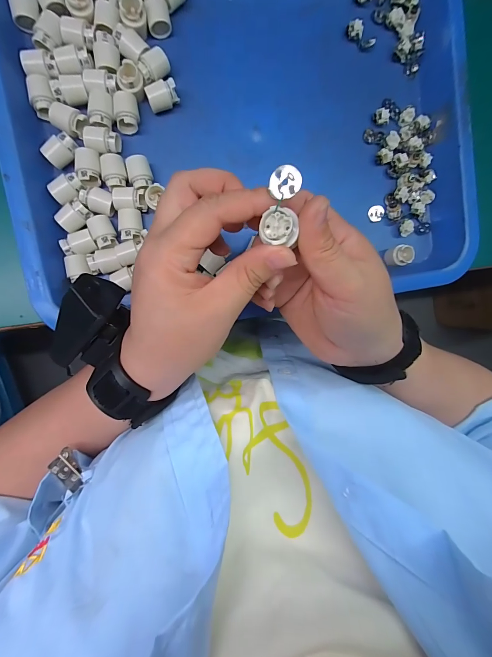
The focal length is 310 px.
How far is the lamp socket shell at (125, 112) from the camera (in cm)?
27.2
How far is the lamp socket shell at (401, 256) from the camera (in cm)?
33.1
